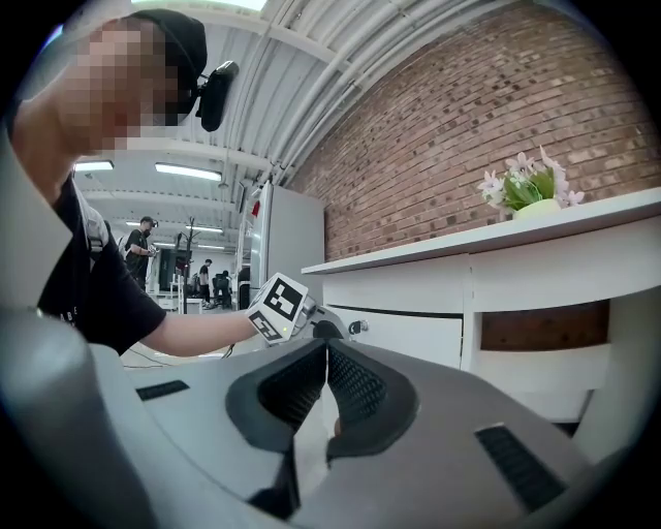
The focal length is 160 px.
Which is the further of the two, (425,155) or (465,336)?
(425,155)

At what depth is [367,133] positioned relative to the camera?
115.1 cm

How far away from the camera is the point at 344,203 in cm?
136.9

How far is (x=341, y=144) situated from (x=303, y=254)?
4.177ft

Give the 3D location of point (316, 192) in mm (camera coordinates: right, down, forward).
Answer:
(-161, -842, 1813)

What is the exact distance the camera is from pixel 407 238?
0.858 meters

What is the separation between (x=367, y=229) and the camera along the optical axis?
3.701 feet

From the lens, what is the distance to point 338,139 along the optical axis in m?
1.508

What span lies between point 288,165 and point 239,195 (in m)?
1.779

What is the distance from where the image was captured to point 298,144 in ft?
6.057

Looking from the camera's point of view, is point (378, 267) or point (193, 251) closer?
point (378, 267)

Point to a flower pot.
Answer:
(532, 191)

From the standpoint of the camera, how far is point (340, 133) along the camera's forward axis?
1.484 metres

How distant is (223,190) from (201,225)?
1.964 metres

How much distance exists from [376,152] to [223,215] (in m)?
5.022

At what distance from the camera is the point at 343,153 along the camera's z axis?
1420 millimetres

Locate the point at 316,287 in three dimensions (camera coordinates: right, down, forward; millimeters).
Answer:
(-115, 228, 1345)

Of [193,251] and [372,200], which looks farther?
[193,251]
